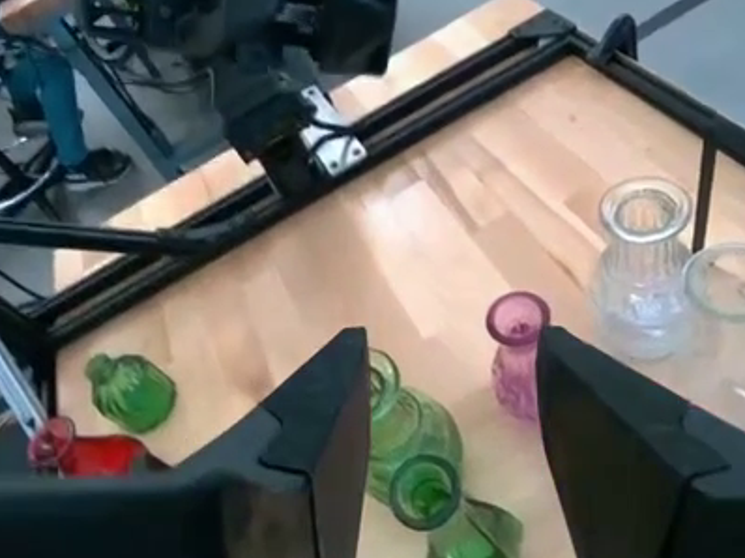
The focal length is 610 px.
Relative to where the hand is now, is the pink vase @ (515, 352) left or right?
right
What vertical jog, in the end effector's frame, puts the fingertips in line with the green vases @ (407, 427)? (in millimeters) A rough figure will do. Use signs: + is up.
-155
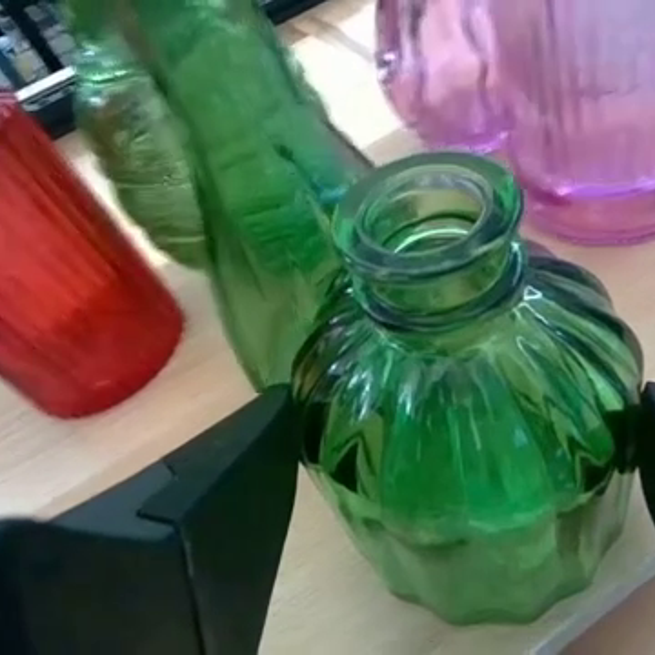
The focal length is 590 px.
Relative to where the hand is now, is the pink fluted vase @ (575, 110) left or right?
right
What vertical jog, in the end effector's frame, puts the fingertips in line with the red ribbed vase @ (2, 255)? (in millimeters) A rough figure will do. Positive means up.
+19
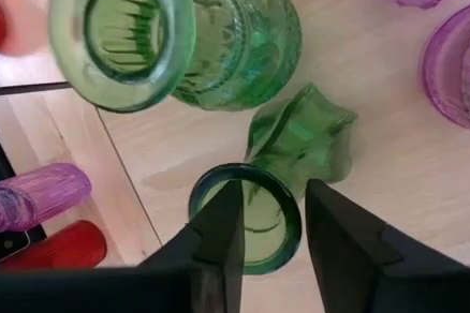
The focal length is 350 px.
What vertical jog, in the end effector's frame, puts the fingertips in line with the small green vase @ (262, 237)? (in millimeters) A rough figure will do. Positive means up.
-12
